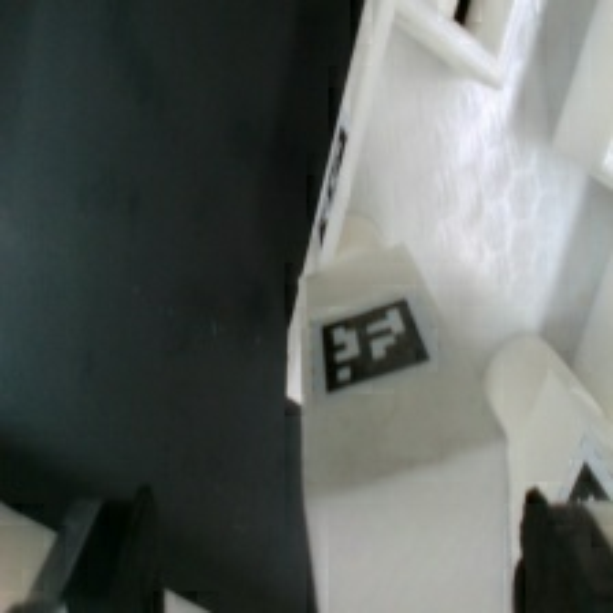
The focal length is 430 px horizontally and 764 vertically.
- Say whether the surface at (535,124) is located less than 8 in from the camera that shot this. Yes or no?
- yes
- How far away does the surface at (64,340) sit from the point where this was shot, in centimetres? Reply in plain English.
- The depth of the surface at (64,340) is 15.3 cm.
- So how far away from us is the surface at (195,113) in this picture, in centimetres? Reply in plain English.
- From where the picture was taken, the surface at (195,113) is about 13.9 cm away.
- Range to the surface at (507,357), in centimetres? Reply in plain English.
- The distance from the camera to the surface at (507,357) is 15.2 cm.
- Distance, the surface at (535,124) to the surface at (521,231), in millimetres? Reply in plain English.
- A straight line from the surface at (535,124) to the surface at (521,231) would be 20 mm long.
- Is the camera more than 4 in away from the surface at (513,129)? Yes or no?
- yes
